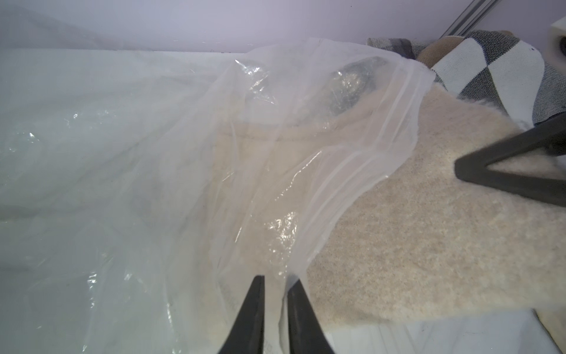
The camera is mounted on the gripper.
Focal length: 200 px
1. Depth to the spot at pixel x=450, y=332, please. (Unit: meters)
About 0.273m
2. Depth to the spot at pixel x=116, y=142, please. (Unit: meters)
About 0.267m
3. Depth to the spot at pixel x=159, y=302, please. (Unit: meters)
About 0.213m
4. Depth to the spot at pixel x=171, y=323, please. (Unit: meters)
About 0.209m
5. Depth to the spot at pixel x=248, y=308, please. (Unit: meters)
About 0.073m
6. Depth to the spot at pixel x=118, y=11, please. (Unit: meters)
About 0.304m
